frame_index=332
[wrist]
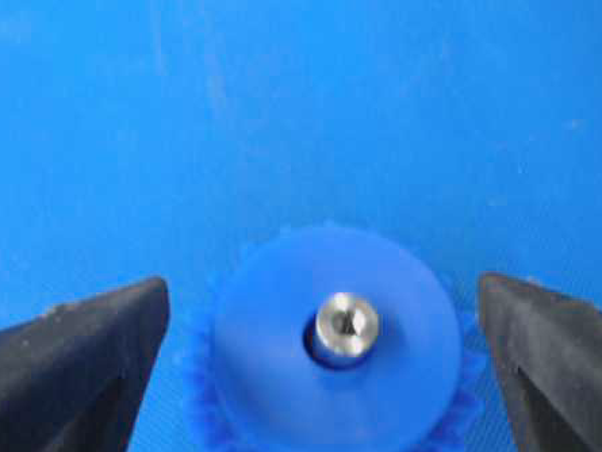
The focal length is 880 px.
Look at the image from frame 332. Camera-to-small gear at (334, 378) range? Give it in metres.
0.164 meters or so.
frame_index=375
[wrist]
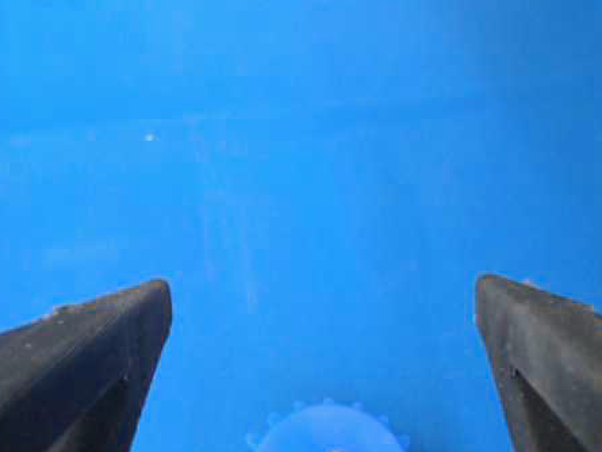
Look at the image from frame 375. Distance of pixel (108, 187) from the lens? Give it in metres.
Close to 0.368 meters.
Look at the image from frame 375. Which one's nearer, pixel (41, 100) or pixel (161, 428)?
The closer one is pixel (161, 428).
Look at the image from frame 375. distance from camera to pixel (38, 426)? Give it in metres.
0.100 meters.
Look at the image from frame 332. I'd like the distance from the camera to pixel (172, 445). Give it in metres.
It's roughly 0.199 meters from the lens.
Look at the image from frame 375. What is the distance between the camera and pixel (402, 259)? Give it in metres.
Somewhere near 0.352 meters.
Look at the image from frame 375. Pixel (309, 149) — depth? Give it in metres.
Somewhere near 0.383 meters.
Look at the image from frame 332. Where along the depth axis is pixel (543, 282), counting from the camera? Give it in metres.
I'd say 0.222 meters.
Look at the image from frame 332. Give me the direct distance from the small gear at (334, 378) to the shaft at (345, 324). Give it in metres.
My estimate is 0.010 meters.
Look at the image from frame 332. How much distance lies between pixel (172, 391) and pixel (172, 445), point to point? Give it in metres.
The distance is about 0.013 meters.
